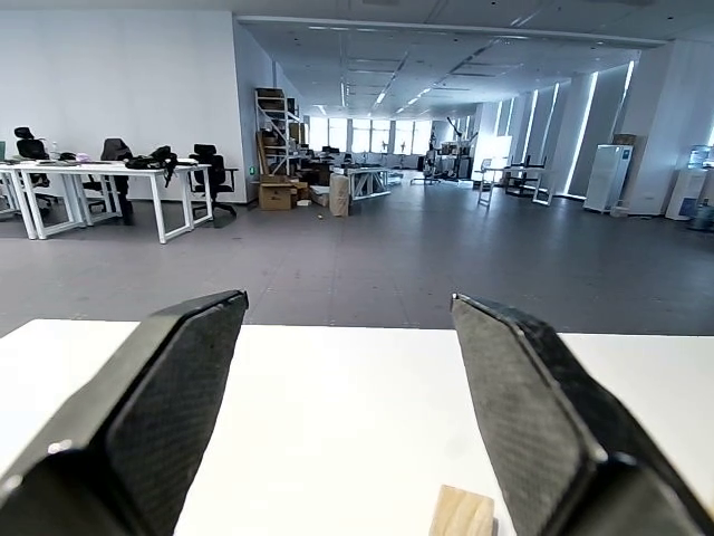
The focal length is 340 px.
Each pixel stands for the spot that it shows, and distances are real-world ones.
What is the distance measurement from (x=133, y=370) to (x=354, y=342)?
1.291ft

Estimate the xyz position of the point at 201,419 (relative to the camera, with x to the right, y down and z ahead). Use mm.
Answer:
(-34, 29, 73)

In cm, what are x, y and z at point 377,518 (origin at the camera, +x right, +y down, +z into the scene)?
(1.3, 16.1, 23.4)

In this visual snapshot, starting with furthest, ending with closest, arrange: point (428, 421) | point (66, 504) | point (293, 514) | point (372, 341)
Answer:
point (372, 341) > point (428, 421) > point (293, 514) > point (66, 504)

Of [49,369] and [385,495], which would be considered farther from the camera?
[49,369]

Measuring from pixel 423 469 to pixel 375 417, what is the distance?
66mm

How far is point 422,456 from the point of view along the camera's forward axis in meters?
0.285

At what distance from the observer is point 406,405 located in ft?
1.118

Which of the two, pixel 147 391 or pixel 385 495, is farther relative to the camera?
pixel 385 495

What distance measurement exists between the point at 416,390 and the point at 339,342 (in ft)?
0.409

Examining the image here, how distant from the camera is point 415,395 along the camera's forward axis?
0.354 m

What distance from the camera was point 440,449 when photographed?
29.2 centimetres

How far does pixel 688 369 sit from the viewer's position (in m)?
0.419

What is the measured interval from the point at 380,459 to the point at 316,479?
5.5 centimetres

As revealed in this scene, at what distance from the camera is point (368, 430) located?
1.013ft

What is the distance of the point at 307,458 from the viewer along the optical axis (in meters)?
0.278

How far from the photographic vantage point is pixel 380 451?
0.287 metres

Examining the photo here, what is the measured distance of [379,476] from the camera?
26.5cm

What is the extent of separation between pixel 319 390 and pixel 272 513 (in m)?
0.133

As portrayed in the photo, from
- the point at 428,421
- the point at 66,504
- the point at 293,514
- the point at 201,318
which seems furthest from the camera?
the point at 428,421

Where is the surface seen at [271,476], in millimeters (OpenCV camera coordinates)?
(-67, 147, 262)

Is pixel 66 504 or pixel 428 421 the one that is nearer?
pixel 66 504
